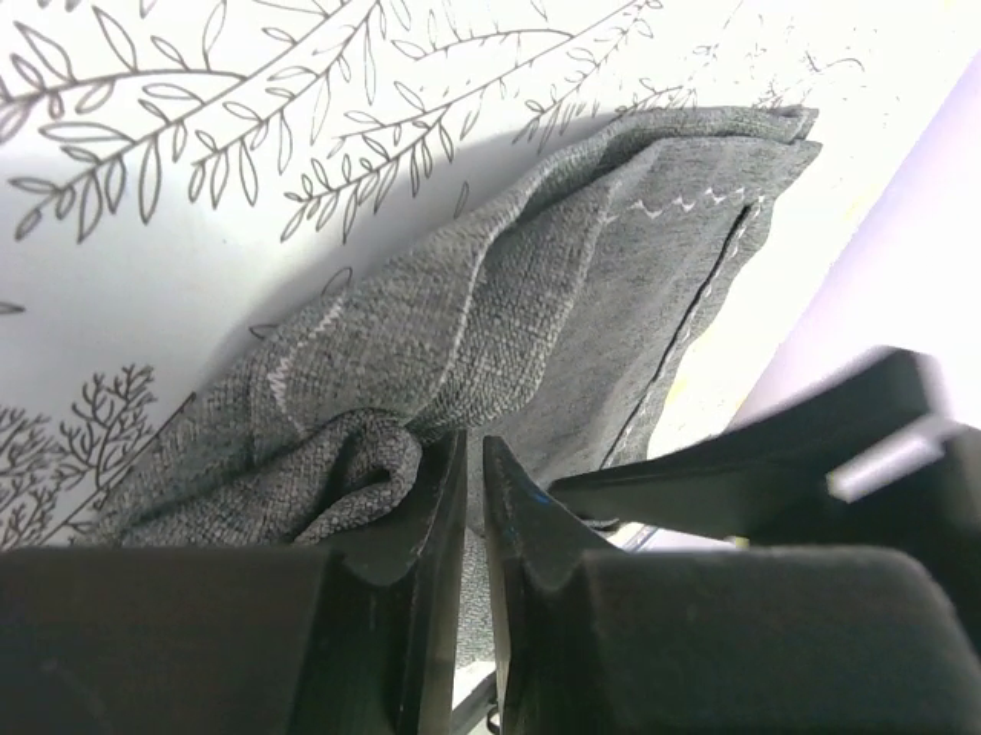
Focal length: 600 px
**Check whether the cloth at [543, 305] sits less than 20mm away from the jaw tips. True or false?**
False.

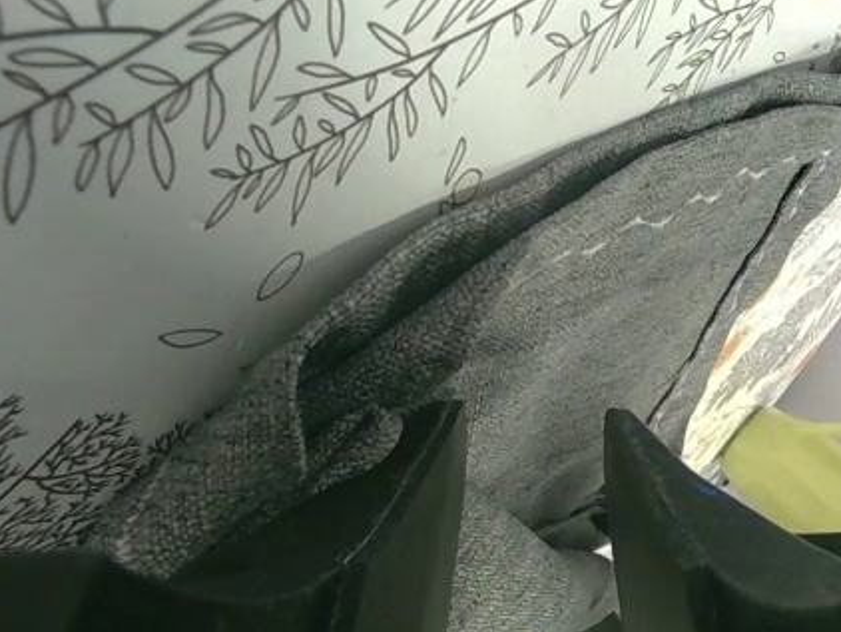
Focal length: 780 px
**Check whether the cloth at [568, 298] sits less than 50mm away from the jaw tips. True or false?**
True.

